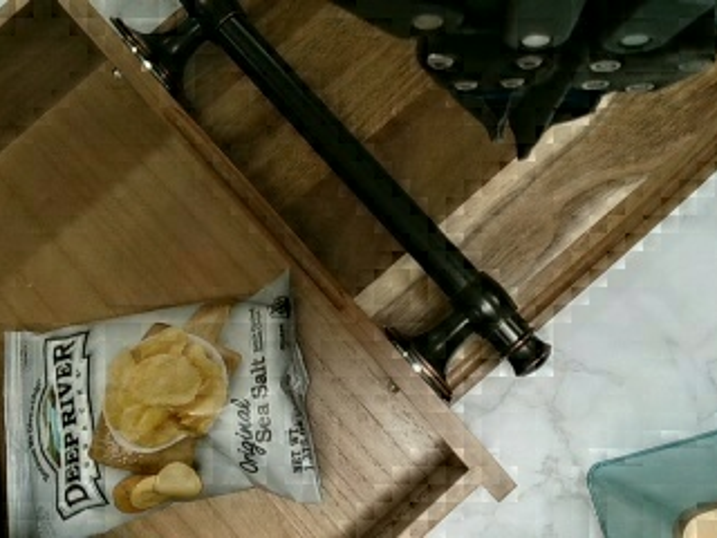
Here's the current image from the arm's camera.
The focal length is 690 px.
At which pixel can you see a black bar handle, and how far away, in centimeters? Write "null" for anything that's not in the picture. 366,191, 37.5 cm
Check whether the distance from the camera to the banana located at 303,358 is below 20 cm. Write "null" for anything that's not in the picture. null
